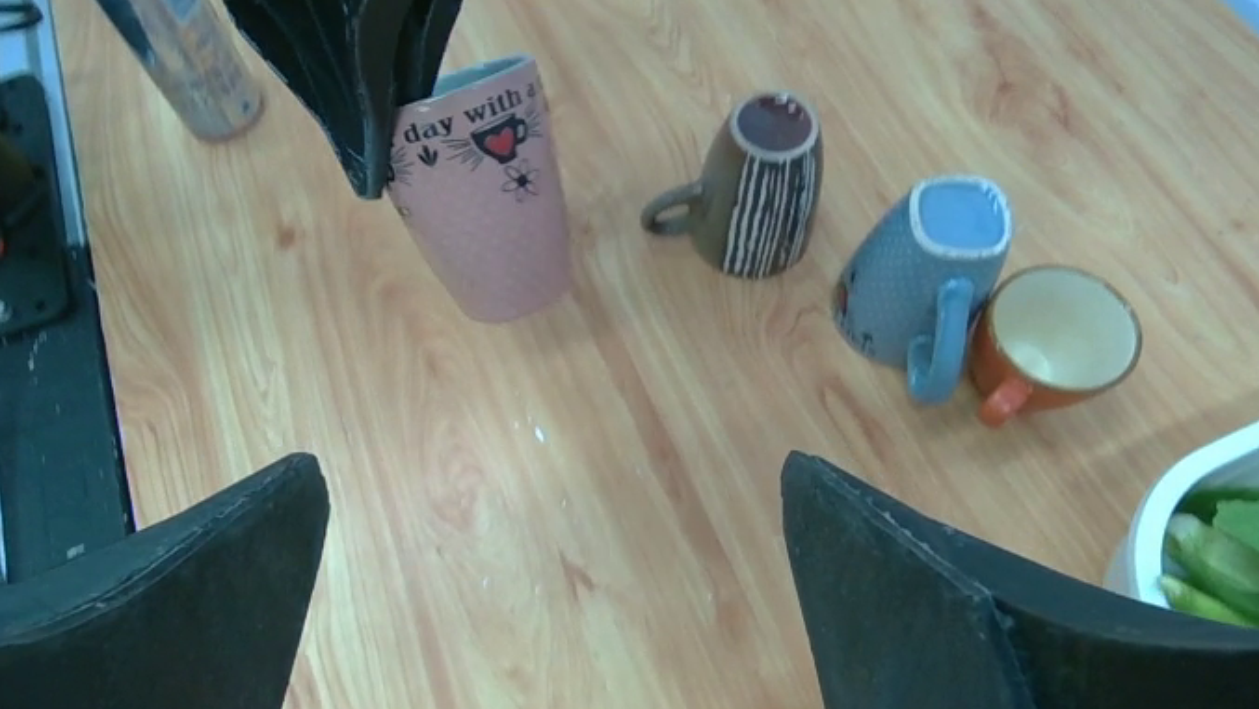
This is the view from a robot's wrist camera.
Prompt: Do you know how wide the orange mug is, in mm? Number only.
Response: 72

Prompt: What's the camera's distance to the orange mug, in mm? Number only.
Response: 354

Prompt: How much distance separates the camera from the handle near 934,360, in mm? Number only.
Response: 356

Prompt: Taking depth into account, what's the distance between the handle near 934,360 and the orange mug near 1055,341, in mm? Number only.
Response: 54

